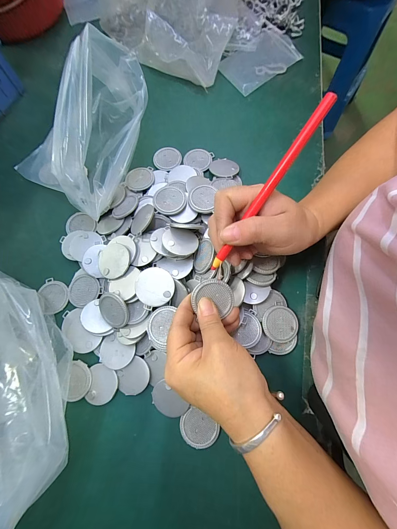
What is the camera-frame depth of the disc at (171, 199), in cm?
29.8
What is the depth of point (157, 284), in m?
0.252
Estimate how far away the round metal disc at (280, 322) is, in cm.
27.0
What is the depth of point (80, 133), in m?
0.244
